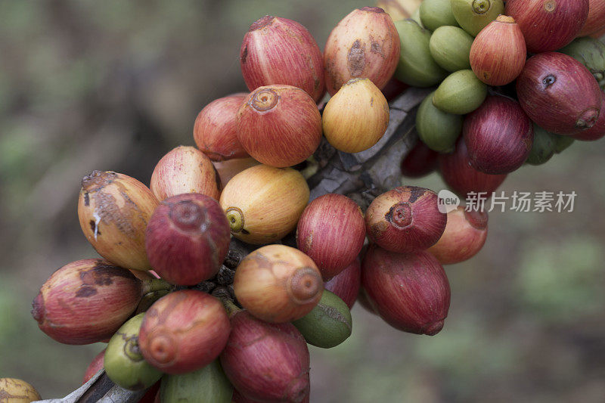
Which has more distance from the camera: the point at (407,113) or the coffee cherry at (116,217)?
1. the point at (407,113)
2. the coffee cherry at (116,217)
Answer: 1
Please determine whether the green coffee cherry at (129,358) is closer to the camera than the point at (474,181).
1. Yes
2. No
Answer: 1
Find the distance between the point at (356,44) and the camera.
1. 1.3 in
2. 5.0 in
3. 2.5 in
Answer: 2
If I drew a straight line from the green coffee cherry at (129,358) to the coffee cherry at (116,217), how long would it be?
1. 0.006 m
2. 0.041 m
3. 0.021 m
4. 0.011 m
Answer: 3
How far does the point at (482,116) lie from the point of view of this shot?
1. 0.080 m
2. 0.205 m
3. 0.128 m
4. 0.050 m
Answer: 3
